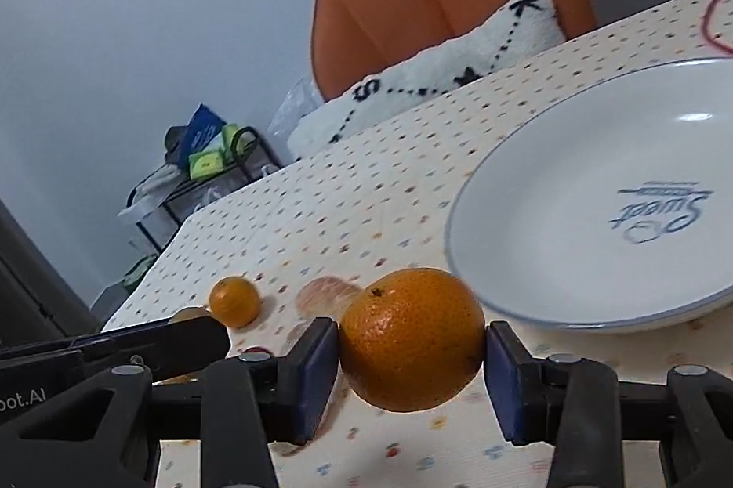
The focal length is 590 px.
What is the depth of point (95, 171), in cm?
241.7
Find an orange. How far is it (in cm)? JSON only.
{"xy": [412, 334], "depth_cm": 13.0}
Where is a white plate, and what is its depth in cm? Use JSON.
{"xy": [656, 193], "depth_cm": 29.5}
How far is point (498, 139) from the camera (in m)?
0.46
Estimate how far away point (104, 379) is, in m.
0.08
